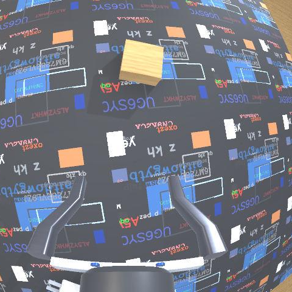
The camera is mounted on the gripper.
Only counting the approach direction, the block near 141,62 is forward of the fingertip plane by 10.6 cm.
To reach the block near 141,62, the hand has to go right.
